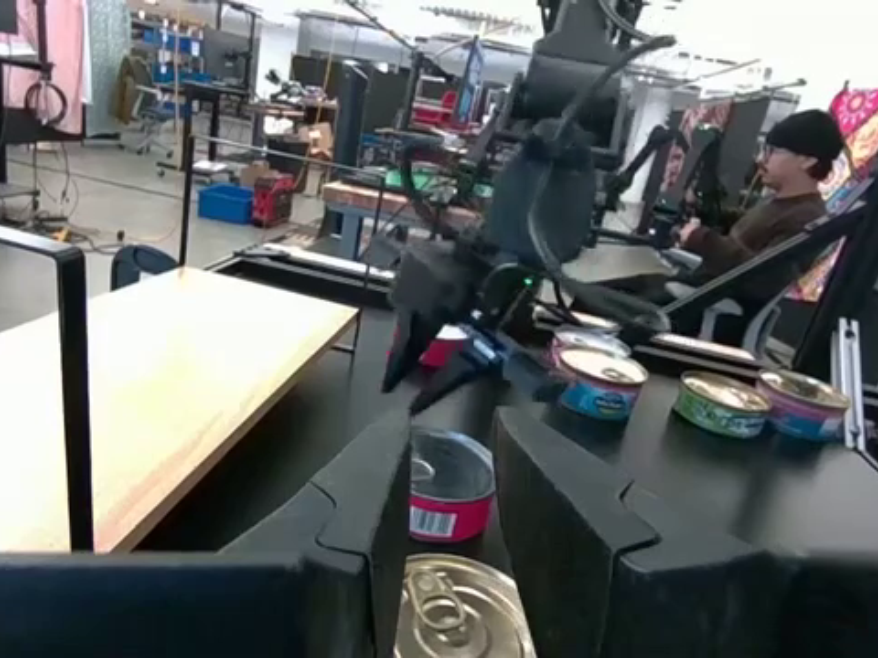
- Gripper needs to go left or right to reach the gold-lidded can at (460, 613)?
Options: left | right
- right
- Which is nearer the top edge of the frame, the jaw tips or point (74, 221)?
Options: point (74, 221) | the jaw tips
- point (74, 221)
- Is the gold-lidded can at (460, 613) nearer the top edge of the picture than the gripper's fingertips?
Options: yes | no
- no
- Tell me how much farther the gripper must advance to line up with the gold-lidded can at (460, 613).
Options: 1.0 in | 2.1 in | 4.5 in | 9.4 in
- 4.5 in
